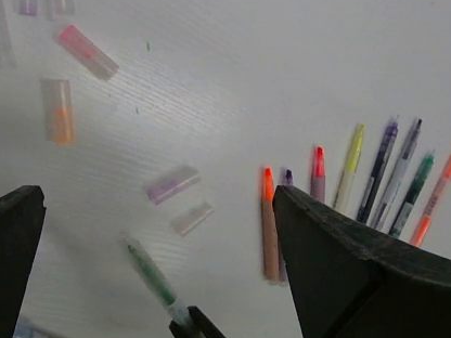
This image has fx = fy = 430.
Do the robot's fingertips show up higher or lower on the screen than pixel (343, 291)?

higher

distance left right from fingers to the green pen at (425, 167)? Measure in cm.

right 27.2 cm

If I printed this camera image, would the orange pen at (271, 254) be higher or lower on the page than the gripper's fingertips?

lower

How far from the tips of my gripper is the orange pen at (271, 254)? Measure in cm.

~24.4 cm

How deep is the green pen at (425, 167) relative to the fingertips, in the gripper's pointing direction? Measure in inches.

~7.1 in

